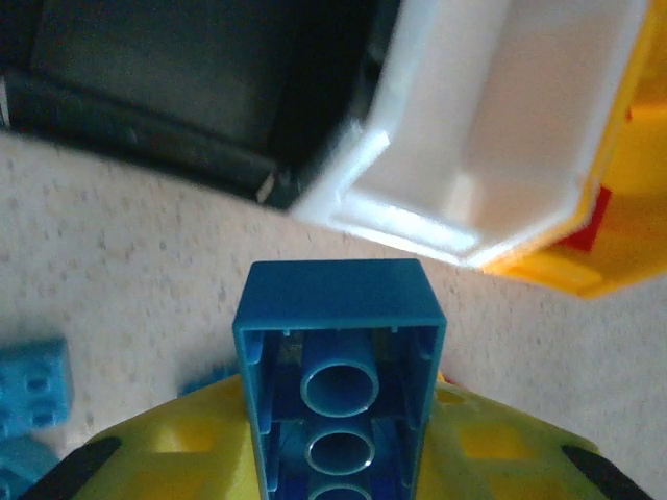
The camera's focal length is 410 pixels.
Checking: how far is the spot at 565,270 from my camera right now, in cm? roughly 26.0 centimetres
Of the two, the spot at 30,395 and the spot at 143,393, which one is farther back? the spot at 143,393
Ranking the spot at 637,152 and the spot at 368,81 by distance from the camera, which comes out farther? the spot at 637,152
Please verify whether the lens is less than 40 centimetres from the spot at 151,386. yes
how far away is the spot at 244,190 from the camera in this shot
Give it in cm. roughly 16.9 centimetres
